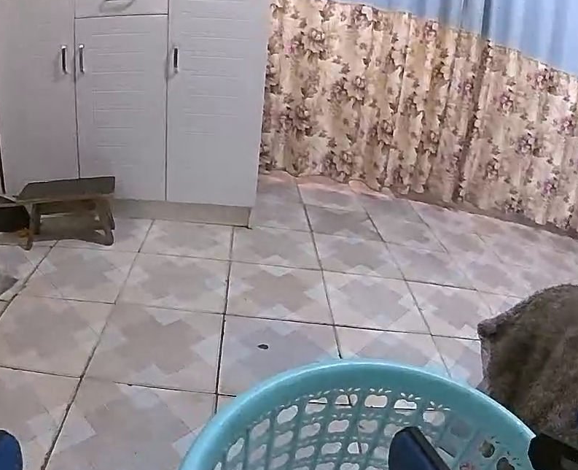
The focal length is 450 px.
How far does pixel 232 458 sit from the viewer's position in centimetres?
25.2

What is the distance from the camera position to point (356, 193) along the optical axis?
7.624 ft

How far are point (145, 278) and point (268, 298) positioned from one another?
376 millimetres

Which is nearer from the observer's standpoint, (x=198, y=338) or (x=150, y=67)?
(x=198, y=338)

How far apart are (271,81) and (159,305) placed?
53.26 inches

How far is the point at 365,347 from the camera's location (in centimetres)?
116.8

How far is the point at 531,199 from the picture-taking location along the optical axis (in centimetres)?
245.4

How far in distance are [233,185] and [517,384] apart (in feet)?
4.46

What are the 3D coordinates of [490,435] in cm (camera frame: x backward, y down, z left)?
(-27.7, 13.3, -15.1)

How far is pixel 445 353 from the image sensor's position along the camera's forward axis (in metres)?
1.21

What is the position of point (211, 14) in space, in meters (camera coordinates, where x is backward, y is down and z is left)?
(-1.380, -0.749, 0.223)

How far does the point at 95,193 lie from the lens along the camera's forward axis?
145.1 centimetres

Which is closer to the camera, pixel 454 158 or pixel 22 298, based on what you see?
pixel 22 298

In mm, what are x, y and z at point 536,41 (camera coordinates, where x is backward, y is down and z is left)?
(-2043, -1092, -1395)

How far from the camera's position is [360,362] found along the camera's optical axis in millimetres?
302

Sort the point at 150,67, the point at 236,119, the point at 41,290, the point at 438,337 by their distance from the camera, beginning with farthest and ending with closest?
the point at 236,119 → the point at 150,67 → the point at 438,337 → the point at 41,290

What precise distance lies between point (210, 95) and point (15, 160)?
31.06 inches

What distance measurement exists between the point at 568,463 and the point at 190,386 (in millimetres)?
887

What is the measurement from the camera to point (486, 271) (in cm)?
179.3

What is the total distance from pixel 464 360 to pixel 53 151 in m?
1.56

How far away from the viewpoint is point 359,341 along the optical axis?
1.19 meters

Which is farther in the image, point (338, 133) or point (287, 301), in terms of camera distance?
point (338, 133)

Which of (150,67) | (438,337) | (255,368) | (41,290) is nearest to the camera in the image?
(255,368)
